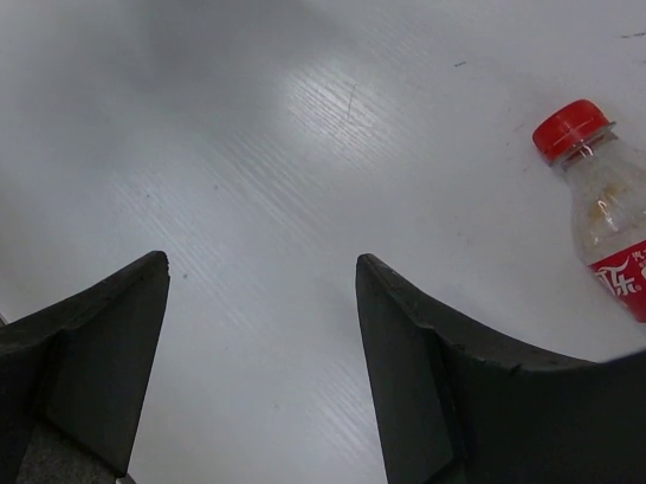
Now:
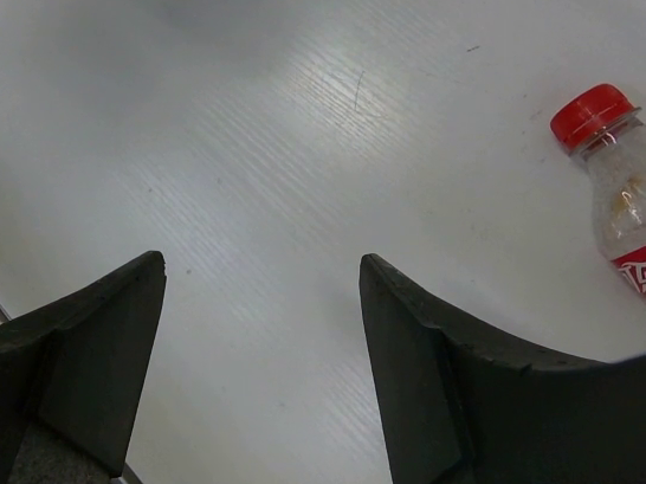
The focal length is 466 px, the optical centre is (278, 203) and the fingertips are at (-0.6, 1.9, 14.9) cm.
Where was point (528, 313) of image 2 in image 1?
[513, 314]
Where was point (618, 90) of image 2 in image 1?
[594, 105]
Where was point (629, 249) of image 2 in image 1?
[605, 254]
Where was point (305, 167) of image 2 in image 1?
[300, 175]
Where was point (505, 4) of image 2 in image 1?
[491, 22]
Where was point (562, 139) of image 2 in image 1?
[543, 150]
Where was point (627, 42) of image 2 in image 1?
[603, 60]
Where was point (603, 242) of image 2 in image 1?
[582, 247]
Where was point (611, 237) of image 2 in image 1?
[588, 243]
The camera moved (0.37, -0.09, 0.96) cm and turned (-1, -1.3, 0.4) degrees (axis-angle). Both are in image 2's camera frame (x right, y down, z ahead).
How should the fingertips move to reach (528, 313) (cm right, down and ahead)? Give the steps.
Match in image 1: (513, 314)
Lens distortion: small
Without the rotation = (513, 314) rotated by (1, 1.3, -0.4) degrees = (526, 305)
Disparity in y = 305 - 313 = -8 px, too small to triangulate
Depth by eye: about 23.2 cm
Right of the camera: about 12.6 cm
Down from the camera: about 5.5 cm
Offset = (right, down, depth) - fingertips = (12.6, 5.5, 23.2) - (-0.6, 1.9, 14.9) = (13.2, 3.6, 8.3) cm
Between the fingers? no
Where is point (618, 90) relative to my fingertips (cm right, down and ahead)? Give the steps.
Match in image 1: (594, 105)
Lens distortion: small
Without the rotation = (594, 105) rotated by (1, 1.3, -0.4) degrees = (610, 93)
Disparity in x = 610 - 618 = -8 px, too small to triangulate
Depth by eye: about 20.2 cm
Right of the camera: about 15.0 cm
Down from the camera: about -5.0 cm
Offset = (right, down, depth) - fingertips = (15.0, -5.0, 20.2) - (-0.6, 1.9, 14.9) = (15.6, -6.9, 5.3) cm
Between the fingers? no
